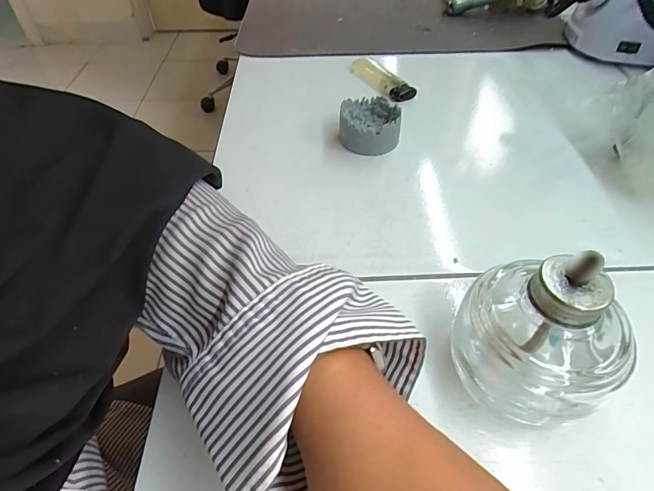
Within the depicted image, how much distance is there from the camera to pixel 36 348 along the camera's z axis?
155 millimetres

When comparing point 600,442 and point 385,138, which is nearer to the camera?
point 600,442

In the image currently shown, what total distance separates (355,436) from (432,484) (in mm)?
27

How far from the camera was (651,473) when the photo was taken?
182 millimetres

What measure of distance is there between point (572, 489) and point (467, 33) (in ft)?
1.509

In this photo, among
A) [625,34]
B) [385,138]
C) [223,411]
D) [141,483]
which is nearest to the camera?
[223,411]

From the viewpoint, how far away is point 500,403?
0.201m

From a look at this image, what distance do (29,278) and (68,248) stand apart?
0.020 m

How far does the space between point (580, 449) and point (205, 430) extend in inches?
6.54

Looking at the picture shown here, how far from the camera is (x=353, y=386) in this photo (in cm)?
14.9

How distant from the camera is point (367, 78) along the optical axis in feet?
1.333

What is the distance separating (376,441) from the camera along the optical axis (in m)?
0.135

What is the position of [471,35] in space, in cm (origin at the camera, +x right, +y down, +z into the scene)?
(16.4, -23.7, 46.8)

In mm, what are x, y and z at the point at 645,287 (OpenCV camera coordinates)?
(189, 25, 246)

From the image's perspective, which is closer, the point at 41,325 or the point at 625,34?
the point at 41,325

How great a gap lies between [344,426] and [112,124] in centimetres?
21.1

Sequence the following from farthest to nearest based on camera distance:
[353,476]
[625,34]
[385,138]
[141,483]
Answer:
1. [625,34]
2. [385,138]
3. [141,483]
4. [353,476]

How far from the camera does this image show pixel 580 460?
0.186 meters

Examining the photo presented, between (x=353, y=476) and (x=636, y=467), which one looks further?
(x=636, y=467)

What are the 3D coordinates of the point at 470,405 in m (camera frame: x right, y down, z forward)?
(0.071, 0.079, 0.205)

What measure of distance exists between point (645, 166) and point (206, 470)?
324mm

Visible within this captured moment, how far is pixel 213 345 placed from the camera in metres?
0.164

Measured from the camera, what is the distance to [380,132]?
31.7cm
